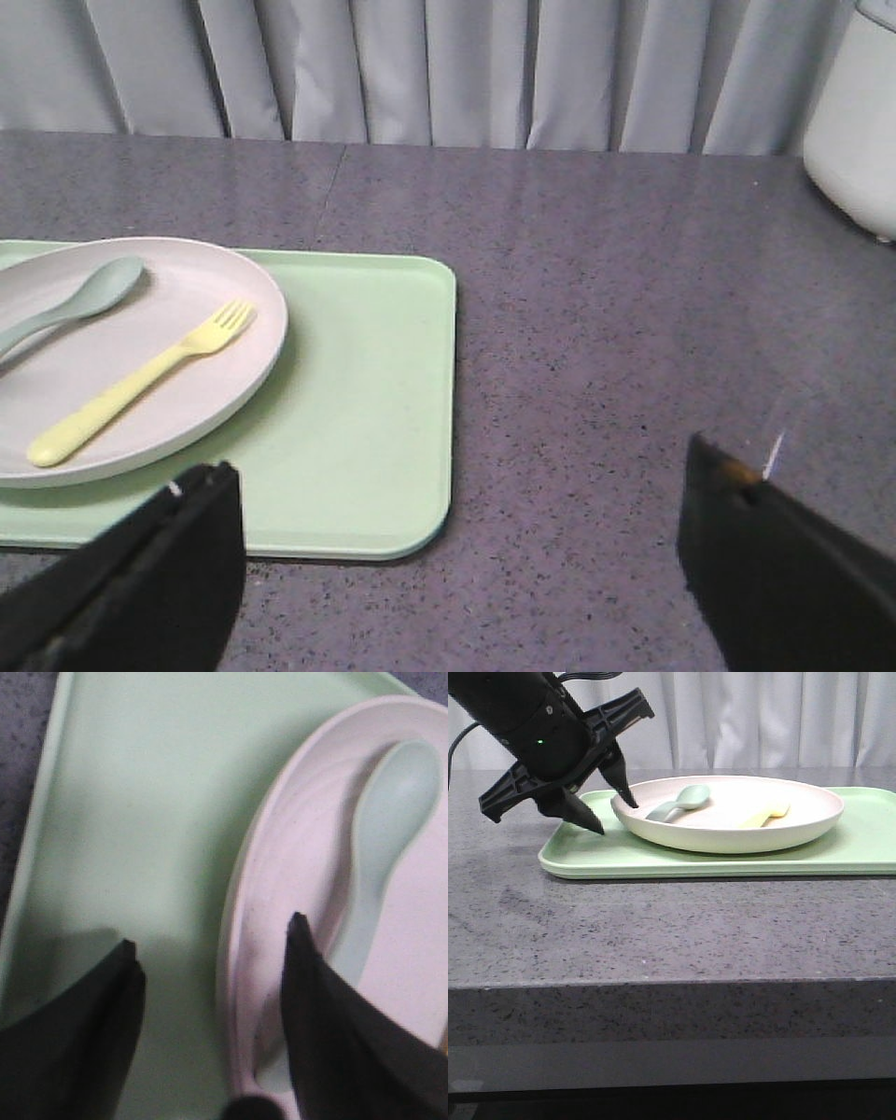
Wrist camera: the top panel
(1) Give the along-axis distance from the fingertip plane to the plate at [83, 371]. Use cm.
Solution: 29.5
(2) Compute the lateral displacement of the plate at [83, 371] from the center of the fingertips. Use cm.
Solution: left: 23.0
